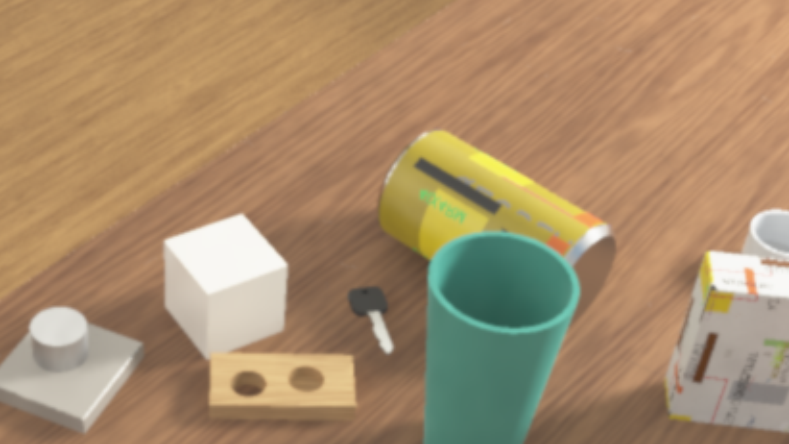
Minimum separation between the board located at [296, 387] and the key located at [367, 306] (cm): 2.2 centimetres
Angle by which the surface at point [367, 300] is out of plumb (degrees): 90 degrees
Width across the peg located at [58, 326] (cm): 2.8 centimetres
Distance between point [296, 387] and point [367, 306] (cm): 7.3 centimetres
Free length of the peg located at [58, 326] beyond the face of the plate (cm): 1.9 centimetres
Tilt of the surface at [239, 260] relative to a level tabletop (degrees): 0 degrees
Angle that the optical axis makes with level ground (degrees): 39 degrees
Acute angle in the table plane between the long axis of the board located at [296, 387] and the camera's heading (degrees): 81 degrees
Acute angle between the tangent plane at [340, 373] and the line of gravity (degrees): 90 degrees
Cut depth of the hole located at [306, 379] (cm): 0.8 centimetres
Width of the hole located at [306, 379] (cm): 1.9 centimetres
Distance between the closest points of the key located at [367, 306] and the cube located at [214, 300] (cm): 4.1 centimetres
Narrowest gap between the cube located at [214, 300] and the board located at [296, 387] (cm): 0.5 centimetres
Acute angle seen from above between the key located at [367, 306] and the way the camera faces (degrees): 21 degrees
